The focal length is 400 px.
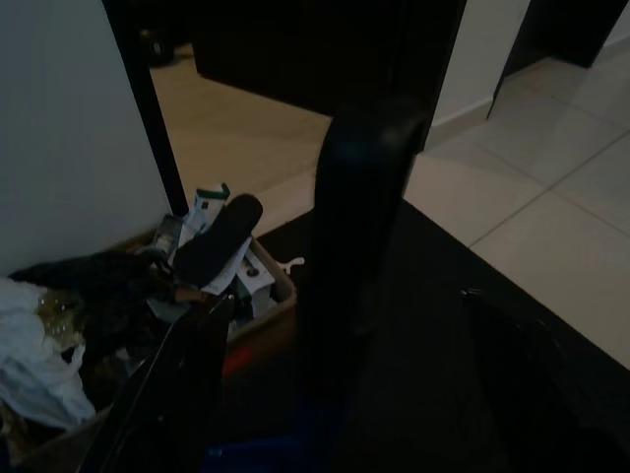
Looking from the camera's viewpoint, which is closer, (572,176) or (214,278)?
(214,278)

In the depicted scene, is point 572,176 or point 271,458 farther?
point 572,176

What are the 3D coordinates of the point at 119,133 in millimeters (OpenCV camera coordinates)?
(-295, -142, 609)

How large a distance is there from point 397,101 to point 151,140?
62.5 centimetres

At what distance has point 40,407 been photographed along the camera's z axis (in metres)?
0.533

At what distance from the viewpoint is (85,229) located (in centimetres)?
67.3

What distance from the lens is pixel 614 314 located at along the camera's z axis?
0.903 metres

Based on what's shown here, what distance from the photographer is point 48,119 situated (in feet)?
1.745

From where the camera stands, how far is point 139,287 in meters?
0.647

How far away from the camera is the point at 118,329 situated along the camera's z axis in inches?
23.52

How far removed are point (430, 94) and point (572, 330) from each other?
72.4 cm

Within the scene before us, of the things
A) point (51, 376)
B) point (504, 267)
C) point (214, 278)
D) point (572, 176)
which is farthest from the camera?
point (572, 176)

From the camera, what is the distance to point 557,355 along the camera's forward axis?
8.0 cm

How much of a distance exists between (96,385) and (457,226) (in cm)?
89.6

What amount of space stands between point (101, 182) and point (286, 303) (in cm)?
35.2

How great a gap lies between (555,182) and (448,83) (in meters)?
0.463

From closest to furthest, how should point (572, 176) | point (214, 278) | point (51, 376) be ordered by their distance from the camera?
1. point (51, 376)
2. point (214, 278)
3. point (572, 176)

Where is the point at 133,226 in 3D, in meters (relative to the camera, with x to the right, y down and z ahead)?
(-0.332, -0.003, 0.736)

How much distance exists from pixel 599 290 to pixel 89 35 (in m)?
1.131

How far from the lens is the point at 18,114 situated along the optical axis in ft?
1.661

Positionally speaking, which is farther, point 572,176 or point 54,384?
point 572,176

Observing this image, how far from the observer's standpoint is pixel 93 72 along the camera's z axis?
1.744 feet

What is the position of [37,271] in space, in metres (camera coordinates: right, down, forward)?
(-0.428, 0.068, 0.620)
